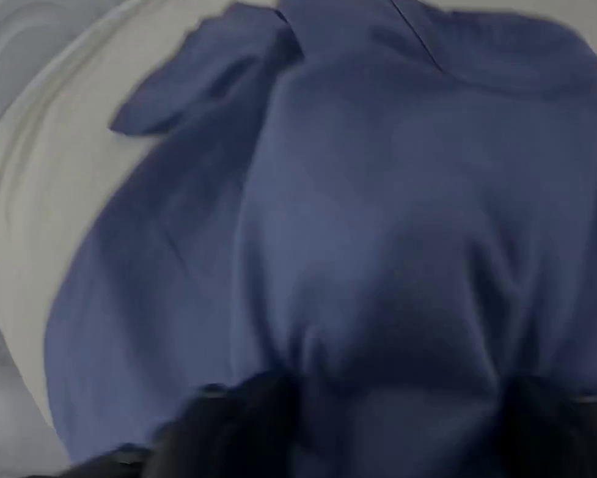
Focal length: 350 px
How far does the camera sit from pixel (477, 437)? Measure in centimetres.
10.2
Tell me how far into the scene pixel (289, 81) sits, measured from the camera. Measure in centimetres.
17.9
Find the depth of pixel (403, 338). Measure in centimetres.
11.7
Pixel (131, 330) and pixel (404, 243): which one is nearer to the camera?
pixel (404, 243)
Please give distance of pixel (403, 338) from pixel (131, 330). Measure in centimetres.
12.6
In the actual world, pixel (477, 437) is how far from pixel (464, 297)? Measure in centimetres.
5.4
I need to know if pixel (464, 297) is closer than 9 cm to the camera.
Nope
How far off is pixel (289, 81) from pixel (426, 388)? Measure in centimetres.
16.3
